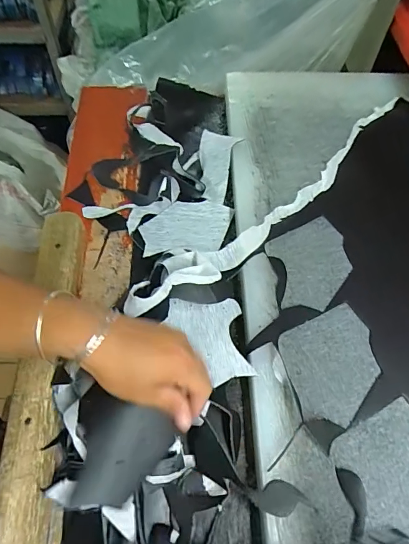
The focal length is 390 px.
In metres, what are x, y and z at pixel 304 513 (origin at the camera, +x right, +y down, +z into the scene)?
(0.089, 0.214, 0.348)

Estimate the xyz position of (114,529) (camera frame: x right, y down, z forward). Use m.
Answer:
(-0.076, 0.216, 0.330)

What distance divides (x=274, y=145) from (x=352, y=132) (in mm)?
125

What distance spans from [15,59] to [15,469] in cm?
136.6

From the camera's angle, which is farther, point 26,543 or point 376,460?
point 376,460

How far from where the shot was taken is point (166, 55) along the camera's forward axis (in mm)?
765

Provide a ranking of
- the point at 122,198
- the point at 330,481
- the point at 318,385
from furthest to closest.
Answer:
the point at 122,198, the point at 318,385, the point at 330,481

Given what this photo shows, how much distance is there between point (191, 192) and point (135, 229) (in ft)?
0.354

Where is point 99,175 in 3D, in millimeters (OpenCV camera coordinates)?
(-153, -140, 570)

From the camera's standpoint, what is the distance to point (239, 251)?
0.488m

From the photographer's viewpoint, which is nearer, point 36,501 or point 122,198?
point 36,501

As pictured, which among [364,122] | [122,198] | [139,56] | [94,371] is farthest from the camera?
[139,56]

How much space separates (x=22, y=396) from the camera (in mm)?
368

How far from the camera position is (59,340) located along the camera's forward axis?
0.316 m

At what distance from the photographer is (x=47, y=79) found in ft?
4.225

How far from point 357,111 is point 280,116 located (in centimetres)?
12.5

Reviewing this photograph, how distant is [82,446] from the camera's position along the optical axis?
344 millimetres

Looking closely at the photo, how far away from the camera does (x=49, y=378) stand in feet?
1.258

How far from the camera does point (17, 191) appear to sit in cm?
122.5

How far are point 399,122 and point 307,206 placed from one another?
21.3 cm

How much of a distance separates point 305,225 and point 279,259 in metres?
0.064

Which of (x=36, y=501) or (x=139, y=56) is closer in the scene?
(x=36, y=501)

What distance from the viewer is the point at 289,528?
0.342 metres
